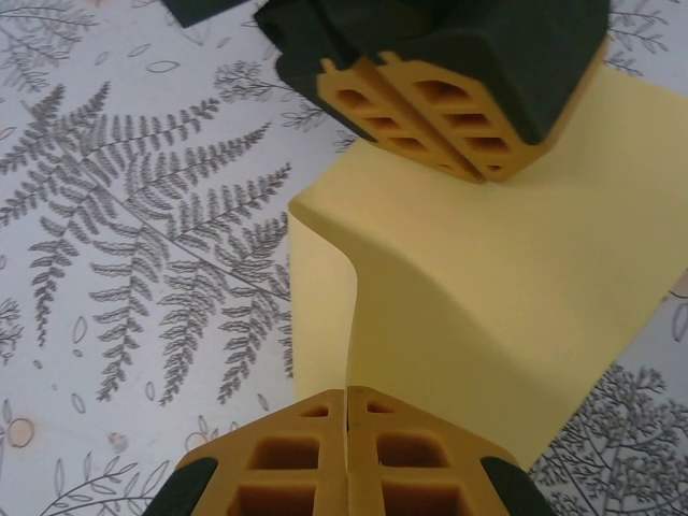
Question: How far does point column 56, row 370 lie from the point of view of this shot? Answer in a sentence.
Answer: Seen from the camera, point column 56, row 370 lies at a depth of 13.1 cm.

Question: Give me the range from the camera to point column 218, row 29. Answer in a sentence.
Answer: Point column 218, row 29 is at a depth of 16.0 cm.

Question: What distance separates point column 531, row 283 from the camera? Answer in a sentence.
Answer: Along the camera's viewing axis, point column 531, row 283 is 11.9 cm out.

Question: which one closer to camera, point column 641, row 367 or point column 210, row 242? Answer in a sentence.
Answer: For point column 641, row 367 versus point column 210, row 242, closer to the camera is point column 641, row 367.

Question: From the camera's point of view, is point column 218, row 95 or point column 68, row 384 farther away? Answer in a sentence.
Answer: Of the two, point column 68, row 384 and point column 218, row 95, the farther is point column 218, row 95.

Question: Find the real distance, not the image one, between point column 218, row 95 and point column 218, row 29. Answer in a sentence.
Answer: As the crow flies, point column 218, row 95 to point column 218, row 29 is 3.0 cm.

